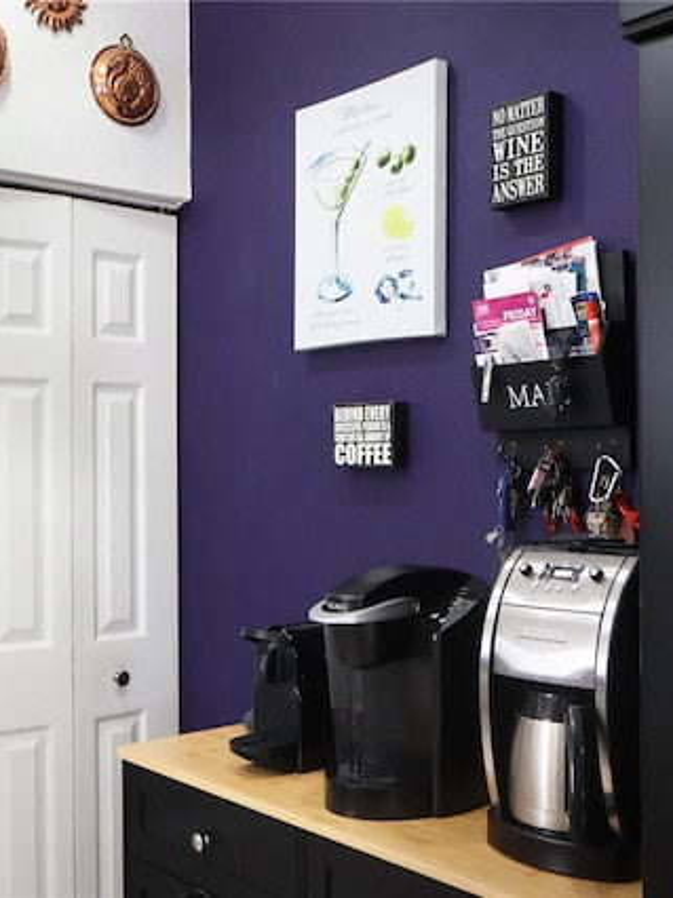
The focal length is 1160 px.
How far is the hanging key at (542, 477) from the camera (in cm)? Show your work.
Edge pixels: (555, 447), (529, 504)
True size ≈ 11.2 cm
Apparent size = √((555 - 529)² + (504 - 447)²) = 63 px
Distance = focal length · true size / apparent size = 1160 · 11.2 / 63 = 206.2 cm
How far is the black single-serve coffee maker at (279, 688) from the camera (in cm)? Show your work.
Edge pixels: (282, 624), (282, 773)
True size ≈ 28.3 cm
Apparent size = 773 - 624 = 149 px
Distance = focal length · true size / apparent size = 1160 · 28.3 / 149 = 220.3 cm
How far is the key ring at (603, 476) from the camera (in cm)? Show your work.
Edge pixels: (608, 454), (597, 504)
True size ≈ 8.8 cm
Apparent size = √((608 - 597)² + (504 - 454)²) = 51 px
Distance = focal length · true size / apparent size = 1160 · 8.8 / 51 = 200.2 cm
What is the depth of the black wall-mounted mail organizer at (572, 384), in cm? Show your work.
Edge pixels: (625, 250), (625, 466)
True size ≈ 37.2 cm
Apparent size = 466 - 250 = 216 px
Distance = focal length · true size / apparent size = 1160 · 37.2 / 216 = 199.8 cm
